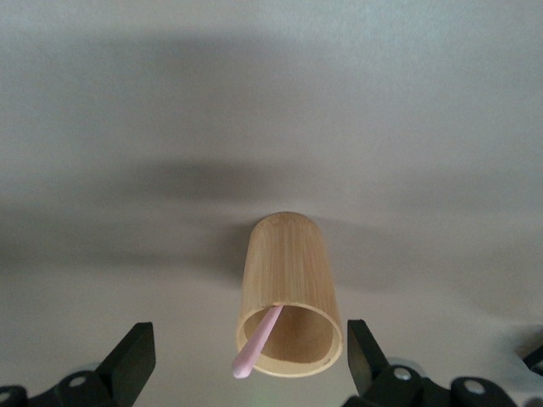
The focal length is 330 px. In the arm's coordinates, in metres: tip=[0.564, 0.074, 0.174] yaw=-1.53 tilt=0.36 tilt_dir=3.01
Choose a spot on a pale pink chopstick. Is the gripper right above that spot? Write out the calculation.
Pale pink chopstick: pixel (259, 344)
Going straight down, the gripper lands at: (271, 186)
Gap right in the picture ≈ -0.001 m
Gap up in the picture ≈ -0.050 m
Picture right, in the arm's axes = (cos(yaw), sin(yaw)) = (cos(-1.53), sin(-1.53)) = (0.041, -0.999)
Picture up, in the arm's axes = (-sin(yaw), cos(yaw)) = (0.999, 0.041)
Move = gap right · picture right + gap up · picture up = -0.001 · (0.041, -0.999) + (-0.050) · (0.999, 0.041) = (-0.050, -0.001) m
Target = tip + move = (0.564, 0.074) + (-0.050, -0.001) = (0.514, 0.073) m
Distance to move = √((-0.050)² + (-0.001)²) = 0.050 m
Lined up (within 0.02 m)? 0.050 ≥ 0.02, so no
